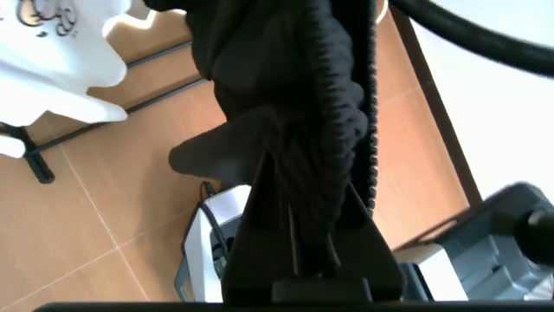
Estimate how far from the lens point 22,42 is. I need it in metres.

0.447 metres

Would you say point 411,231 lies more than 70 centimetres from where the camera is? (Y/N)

Y

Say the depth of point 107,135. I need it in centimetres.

109.8 centimetres

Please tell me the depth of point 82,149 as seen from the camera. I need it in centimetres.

107.5 centimetres

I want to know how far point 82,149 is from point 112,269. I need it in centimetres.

47.1 centimetres

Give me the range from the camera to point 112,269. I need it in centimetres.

107.6 centimetres

